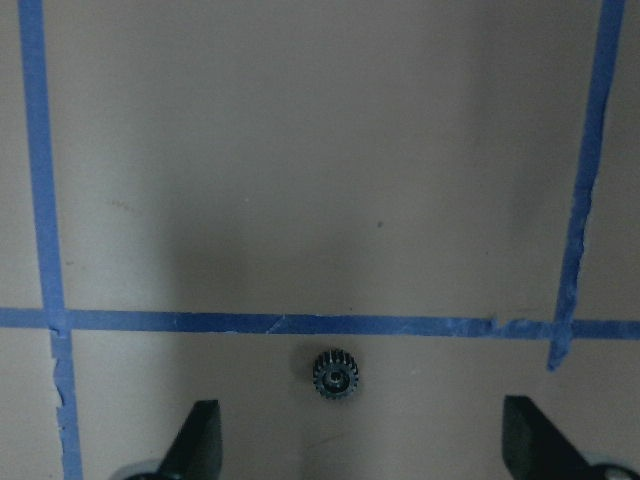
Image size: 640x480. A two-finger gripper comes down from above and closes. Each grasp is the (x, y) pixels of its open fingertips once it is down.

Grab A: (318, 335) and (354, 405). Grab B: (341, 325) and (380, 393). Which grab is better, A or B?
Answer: A

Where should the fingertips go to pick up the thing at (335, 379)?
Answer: [[291, 376], [380, 367]]

